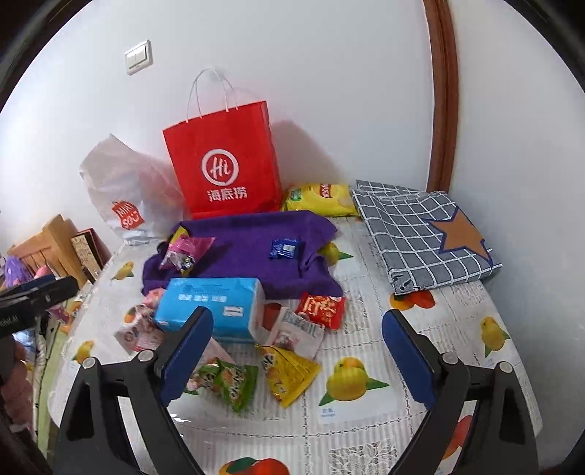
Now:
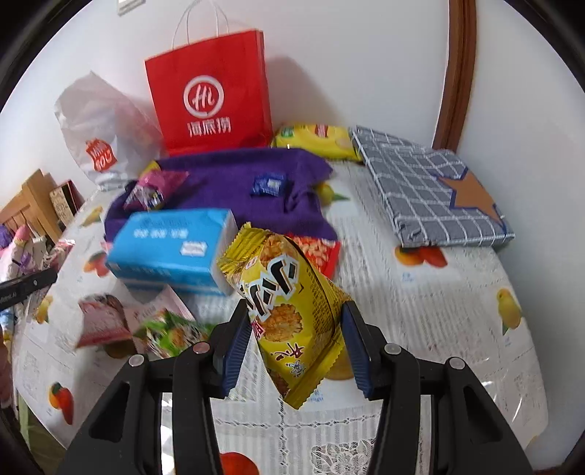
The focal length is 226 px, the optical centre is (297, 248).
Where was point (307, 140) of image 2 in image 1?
[313, 202]
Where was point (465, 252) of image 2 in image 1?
[453, 290]
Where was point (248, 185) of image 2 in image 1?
[266, 248]
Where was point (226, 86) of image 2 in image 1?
[239, 158]
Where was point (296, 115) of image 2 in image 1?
[300, 174]
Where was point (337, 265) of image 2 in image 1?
[343, 315]
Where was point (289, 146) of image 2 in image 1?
[298, 209]
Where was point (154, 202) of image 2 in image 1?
[187, 265]
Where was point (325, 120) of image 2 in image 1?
[327, 177]
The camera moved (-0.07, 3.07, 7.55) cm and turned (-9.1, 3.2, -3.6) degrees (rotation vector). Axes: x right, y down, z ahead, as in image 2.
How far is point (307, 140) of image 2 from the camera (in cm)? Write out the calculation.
Match in image 1: (313, 202)
Lens distortion: too large to triangulate
Estimated depth ≈ 41.0 cm
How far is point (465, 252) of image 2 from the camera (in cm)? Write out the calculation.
Match in image 1: (453, 290)
Lens distortion: too large to triangulate
Estimated depth ≈ 26.6 cm
